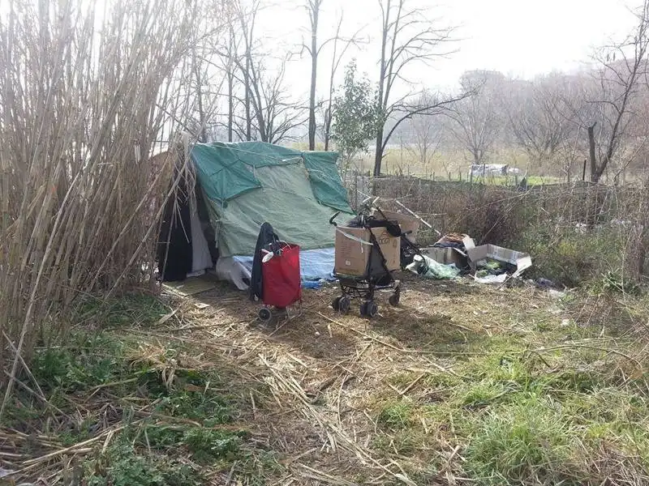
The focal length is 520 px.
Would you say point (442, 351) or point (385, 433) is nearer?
point (385, 433)

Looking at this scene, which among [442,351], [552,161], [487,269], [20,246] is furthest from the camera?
[552,161]

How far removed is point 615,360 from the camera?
3.58 metres

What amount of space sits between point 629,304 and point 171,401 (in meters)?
4.36

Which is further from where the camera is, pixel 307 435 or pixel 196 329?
pixel 196 329

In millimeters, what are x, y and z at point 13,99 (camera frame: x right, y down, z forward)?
(-1624, -752, 2732)

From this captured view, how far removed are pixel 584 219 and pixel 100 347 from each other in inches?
274

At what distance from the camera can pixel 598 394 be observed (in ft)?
10.6

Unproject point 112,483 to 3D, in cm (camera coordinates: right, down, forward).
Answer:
(-90, 102, 221)

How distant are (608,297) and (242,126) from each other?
1655 centimetres

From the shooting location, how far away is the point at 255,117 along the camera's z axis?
63.8 feet

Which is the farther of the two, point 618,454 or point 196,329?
point 196,329

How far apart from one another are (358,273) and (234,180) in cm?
254

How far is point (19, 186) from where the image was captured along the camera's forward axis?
282 cm

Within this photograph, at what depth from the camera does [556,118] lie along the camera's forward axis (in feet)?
61.1

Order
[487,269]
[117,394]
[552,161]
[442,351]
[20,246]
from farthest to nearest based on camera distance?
[552,161], [487,269], [442,351], [117,394], [20,246]

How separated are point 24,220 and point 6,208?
0.41 ft

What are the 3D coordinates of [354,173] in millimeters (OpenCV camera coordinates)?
(657, -1538, 11609)

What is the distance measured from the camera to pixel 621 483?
248 cm

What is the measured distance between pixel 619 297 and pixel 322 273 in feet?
11.3

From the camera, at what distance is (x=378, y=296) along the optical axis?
617cm

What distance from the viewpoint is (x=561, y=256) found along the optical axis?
6.96 m

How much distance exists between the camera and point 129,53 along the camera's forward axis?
329 centimetres
